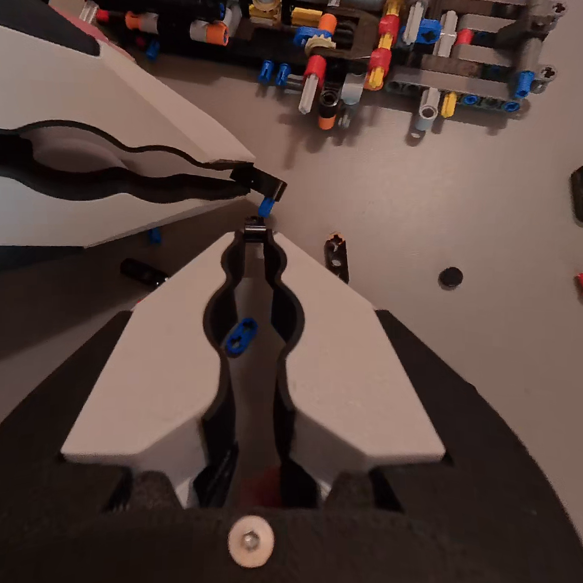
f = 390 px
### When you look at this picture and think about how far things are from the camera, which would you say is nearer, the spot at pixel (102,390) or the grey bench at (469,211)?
the spot at pixel (102,390)

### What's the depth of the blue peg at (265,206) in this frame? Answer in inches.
roughly 6.0 inches

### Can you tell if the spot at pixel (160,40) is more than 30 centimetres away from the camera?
no

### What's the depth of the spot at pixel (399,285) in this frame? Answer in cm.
roughly 16.2 centimetres

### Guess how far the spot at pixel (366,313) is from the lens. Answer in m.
roughly 0.096 metres

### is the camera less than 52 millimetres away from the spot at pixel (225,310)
no

